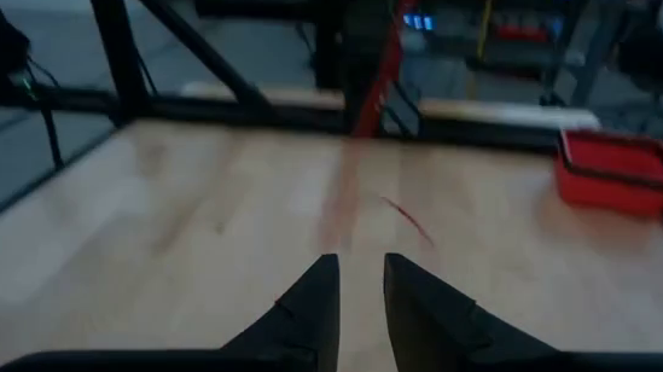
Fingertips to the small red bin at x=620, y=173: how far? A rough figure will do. 16in
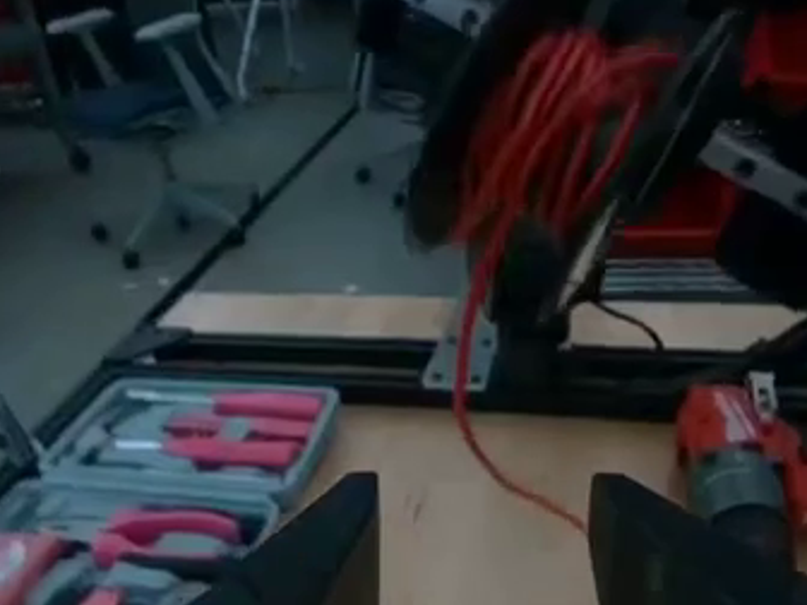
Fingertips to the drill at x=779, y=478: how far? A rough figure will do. 16in
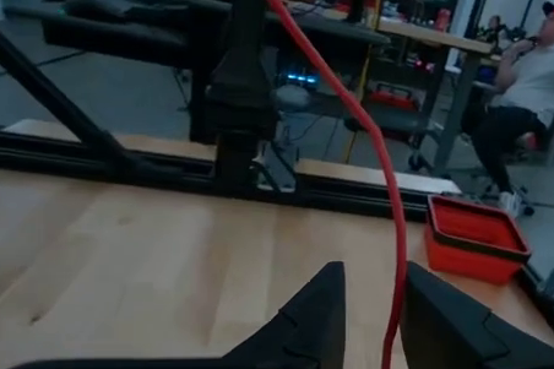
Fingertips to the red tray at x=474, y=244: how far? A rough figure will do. 14in
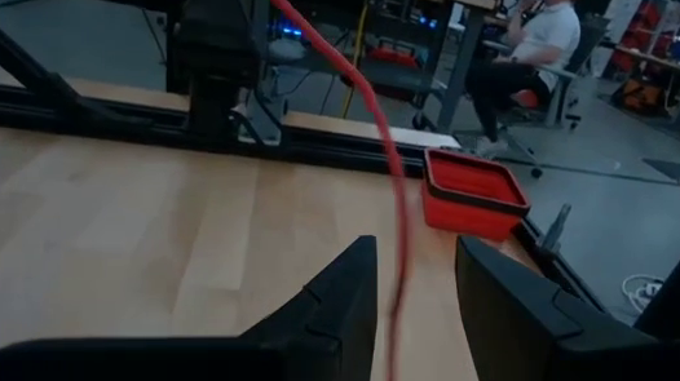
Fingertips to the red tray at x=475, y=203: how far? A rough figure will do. 14in
